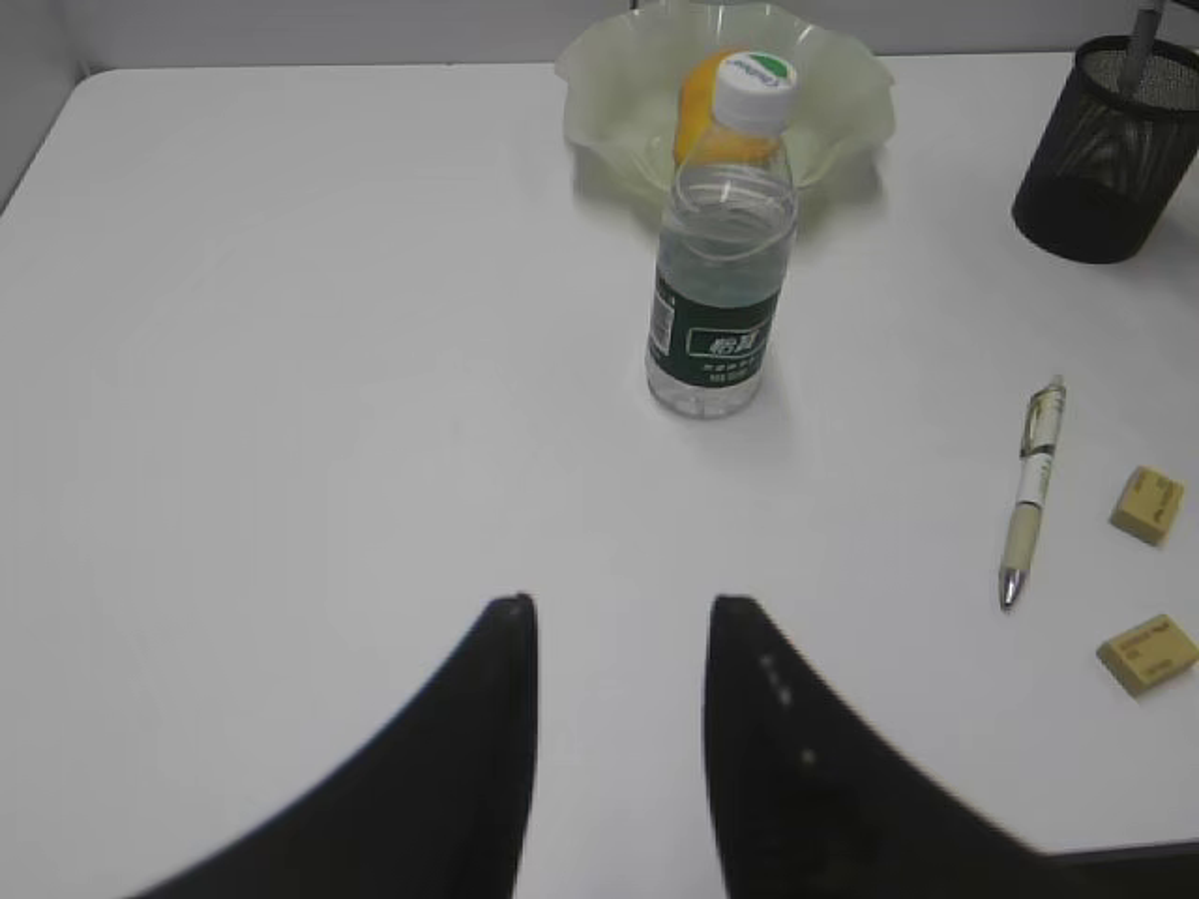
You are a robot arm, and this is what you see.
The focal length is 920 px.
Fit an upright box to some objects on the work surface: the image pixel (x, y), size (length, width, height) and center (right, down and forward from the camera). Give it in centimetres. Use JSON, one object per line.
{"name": "small tan block", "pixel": [1147, 508], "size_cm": [3.0, 2.2, 1.6], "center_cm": [24.3, 2.6, 41.5]}

